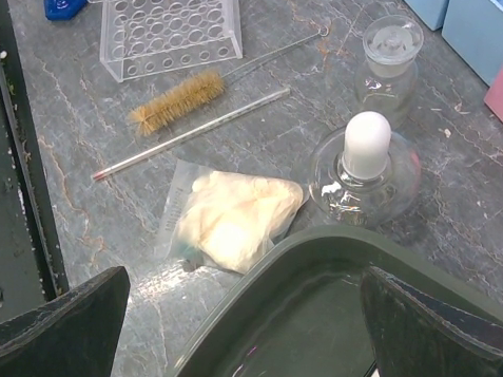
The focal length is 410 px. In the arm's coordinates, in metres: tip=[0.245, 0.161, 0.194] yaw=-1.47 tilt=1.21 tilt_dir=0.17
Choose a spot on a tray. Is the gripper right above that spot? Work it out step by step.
Tray: at (286, 338)
Going straight down, the gripper lands at: (287, 327)
Offset right in the image ≈ -0.002 m
Offset up in the image ≈ -0.009 m
Image right, in the arm's axes = (cos(yaw), sin(yaw)) = (cos(-1.47), sin(-1.47)) = (0.101, -0.995)
Image up, in the arm's axes = (-sin(yaw), cos(yaw)) = (0.995, 0.101)
Move = offset right · image right + offset up · image up = -0.002 · (0.101, -0.995) + (-0.009) · (0.995, 0.101) = (-0.009, 0.001) m
New position = tip + move = (0.245, 0.161) + (-0.009, 0.001) = (0.236, 0.162) m
Length of the move = √((-0.009)² + 0.001²) = 0.009 m
Lined up (within 0.02 m)? 0.009 < 0.02, so yes
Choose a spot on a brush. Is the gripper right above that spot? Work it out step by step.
Brush: at (206, 86)
Going straight down, the gripper lands at: (287, 327)
Offset right in the image ≈ -0.065 m
Offset up in the image ≈ 0.216 m
Image right, in the arm's axes = (cos(yaw), sin(yaw)) = (cos(-1.47), sin(-1.47)) = (0.101, -0.995)
Image up, in the arm's axes = (-sin(yaw), cos(yaw)) = (0.995, 0.101)
Move = offset right · image right + offset up · image up = -0.065 · (0.101, -0.995) + 0.216 · (0.995, 0.101) = (0.208, 0.086) m
New position = tip + move = (0.245, 0.161) + (0.208, 0.086) = (0.453, 0.247) m
Length of the move = √(0.208² + 0.086²) = 0.225 m
Lined up (within 0.02 m)? 0.225 ≥ 0.02, so no
